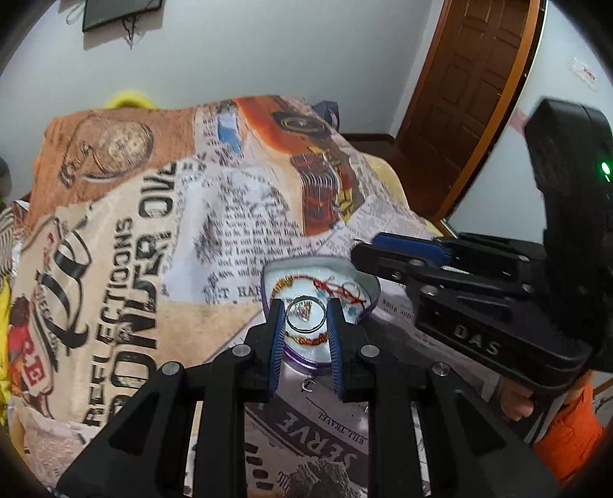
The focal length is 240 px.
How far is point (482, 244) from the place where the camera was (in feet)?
0.422

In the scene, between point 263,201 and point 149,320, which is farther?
point 263,201

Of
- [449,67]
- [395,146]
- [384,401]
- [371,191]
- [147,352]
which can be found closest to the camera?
[384,401]

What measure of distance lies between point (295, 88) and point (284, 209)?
1313 millimetres

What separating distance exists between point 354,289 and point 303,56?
4.651ft

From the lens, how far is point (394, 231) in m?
0.280

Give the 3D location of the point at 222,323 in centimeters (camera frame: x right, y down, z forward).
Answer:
(-7.1, 6.3, 18.0)

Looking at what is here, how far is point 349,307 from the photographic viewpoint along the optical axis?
0.595 ft

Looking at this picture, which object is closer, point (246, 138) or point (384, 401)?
point (384, 401)

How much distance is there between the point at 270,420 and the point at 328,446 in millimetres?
46

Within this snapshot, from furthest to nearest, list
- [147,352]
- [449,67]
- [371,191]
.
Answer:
[449,67], [371,191], [147,352]

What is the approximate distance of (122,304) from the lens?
153 mm

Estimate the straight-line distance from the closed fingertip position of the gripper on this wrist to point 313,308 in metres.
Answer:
0.055

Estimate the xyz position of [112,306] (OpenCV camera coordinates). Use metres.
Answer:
(-0.169, 0.051, 0.146)

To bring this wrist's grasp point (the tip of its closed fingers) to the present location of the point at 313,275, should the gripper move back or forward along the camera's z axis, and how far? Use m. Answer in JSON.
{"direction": "forward", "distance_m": 0.071}

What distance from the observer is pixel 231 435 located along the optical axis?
43mm

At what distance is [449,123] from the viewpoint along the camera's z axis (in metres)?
1.382

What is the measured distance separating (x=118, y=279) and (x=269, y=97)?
61.8cm

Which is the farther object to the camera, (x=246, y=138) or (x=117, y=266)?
(x=246, y=138)

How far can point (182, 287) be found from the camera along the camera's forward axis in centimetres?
17.3

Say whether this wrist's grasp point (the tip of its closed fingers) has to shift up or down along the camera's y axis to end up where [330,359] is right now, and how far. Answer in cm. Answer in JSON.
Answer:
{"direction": "down", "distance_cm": 4.1}

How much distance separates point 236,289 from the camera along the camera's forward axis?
204 mm

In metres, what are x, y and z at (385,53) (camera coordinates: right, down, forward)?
(0.565, -1.407, 1.213)

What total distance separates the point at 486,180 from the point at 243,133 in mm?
1082

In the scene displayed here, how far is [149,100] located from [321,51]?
1006mm

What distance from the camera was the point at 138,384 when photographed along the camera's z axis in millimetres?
104

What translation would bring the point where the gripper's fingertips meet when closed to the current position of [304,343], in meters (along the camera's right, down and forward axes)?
(-0.002, 0.035, 0.030)
